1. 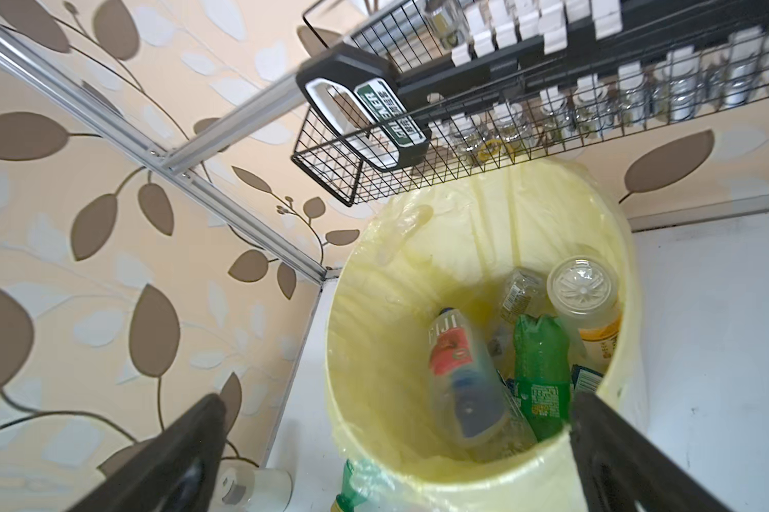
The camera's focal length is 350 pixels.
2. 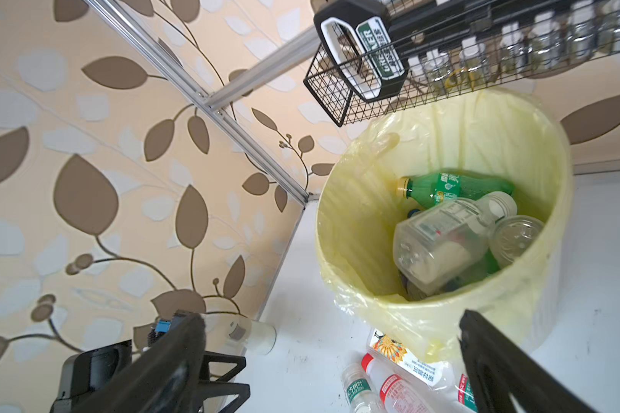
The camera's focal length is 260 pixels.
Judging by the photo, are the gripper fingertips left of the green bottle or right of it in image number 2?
left

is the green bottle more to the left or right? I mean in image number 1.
right

